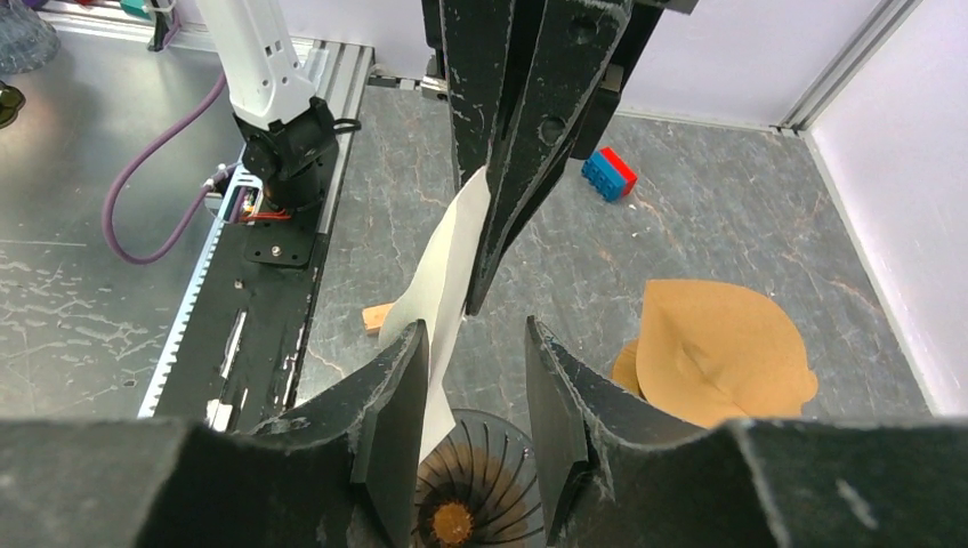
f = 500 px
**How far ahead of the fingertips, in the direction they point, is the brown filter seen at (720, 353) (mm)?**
91 millimeters

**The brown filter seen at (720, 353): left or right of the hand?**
Right

